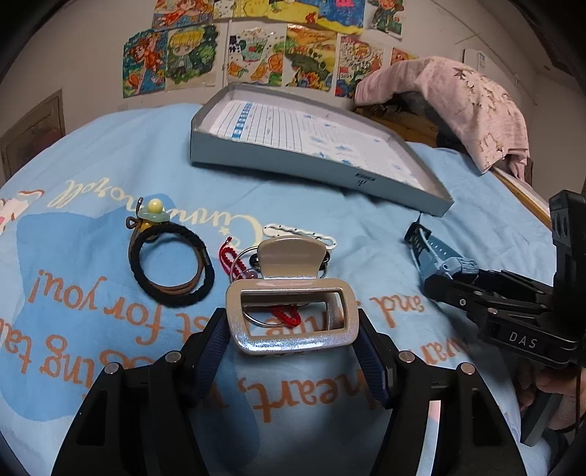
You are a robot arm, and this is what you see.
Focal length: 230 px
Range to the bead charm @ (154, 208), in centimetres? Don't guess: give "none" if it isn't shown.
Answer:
13.4 cm from the camera.
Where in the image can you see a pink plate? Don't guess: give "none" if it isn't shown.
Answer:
none
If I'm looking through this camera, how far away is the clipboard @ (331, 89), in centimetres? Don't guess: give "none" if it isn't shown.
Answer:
none
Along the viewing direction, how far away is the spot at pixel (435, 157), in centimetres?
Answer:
Maybe 40.1 cm.
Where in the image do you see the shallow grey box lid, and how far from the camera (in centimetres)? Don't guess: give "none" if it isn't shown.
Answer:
(311, 168), 20.9 cm
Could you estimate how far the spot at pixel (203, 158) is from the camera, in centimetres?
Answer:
I'd estimate 19.3 cm.
